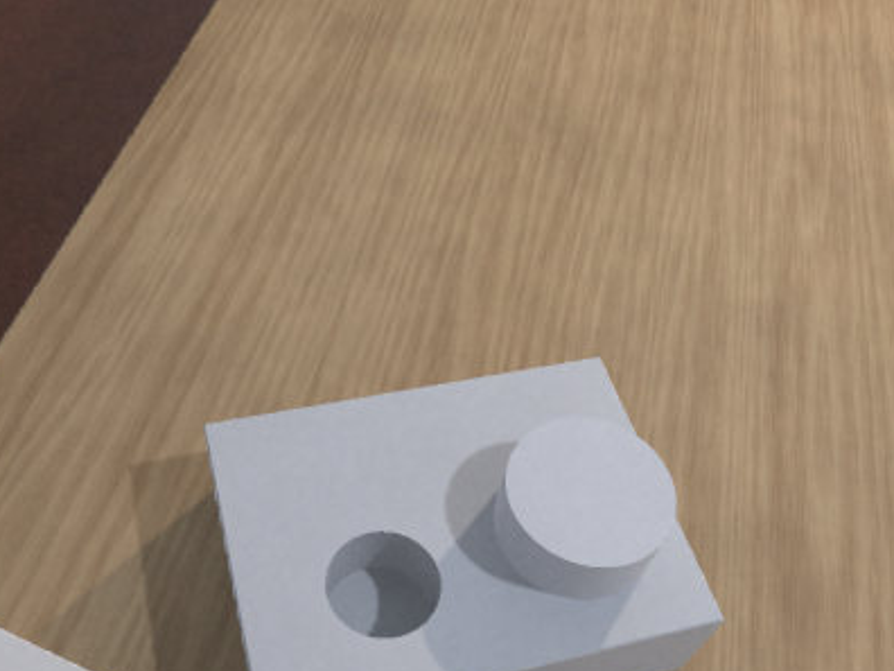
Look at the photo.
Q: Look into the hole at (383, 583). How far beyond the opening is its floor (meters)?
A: 0.021 metres
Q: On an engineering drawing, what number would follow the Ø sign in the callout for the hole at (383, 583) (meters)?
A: 0.029 metres
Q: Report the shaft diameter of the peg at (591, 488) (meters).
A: 0.042 metres
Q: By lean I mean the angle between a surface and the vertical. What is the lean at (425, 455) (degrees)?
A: 90 deg
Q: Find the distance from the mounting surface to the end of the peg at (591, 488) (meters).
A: 0.018 metres
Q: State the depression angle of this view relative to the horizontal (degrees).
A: 50 deg
